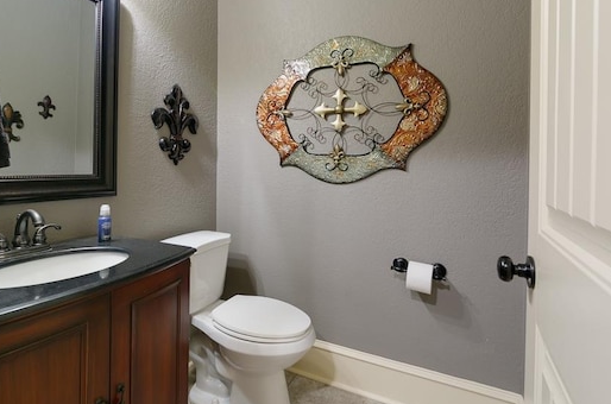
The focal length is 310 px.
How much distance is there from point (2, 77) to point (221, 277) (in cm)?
120

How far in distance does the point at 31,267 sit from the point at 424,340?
163 cm

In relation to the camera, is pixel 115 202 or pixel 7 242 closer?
pixel 7 242

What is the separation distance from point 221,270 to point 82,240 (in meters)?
0.65

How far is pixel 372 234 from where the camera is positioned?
1.60 m

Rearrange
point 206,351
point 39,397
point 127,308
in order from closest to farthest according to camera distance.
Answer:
point 39,397 → point 127,308 → point 206,351

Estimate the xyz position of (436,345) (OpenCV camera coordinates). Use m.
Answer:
(0.63, 0.68, 1.51)

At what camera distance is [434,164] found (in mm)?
1454

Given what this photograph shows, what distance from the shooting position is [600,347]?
1.15 feet

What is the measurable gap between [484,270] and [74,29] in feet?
6.68

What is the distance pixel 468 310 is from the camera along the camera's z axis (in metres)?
1.44

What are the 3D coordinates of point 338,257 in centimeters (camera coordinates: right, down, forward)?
(18, 30, 169)

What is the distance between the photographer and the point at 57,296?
71 cm

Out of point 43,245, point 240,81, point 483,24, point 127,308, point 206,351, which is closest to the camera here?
point 127,308

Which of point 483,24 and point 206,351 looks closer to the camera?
point 483,24

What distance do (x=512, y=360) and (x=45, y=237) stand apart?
1950 millimetres

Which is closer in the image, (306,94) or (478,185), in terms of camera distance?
(478,185)

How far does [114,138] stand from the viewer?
137 cm

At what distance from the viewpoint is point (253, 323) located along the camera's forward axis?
1352 millimetres

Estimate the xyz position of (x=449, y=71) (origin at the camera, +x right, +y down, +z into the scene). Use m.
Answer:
(0.67, -0.60, 1.39)

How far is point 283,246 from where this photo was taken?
1.82 meters

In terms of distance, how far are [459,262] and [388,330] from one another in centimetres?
50

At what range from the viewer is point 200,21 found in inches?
70.3
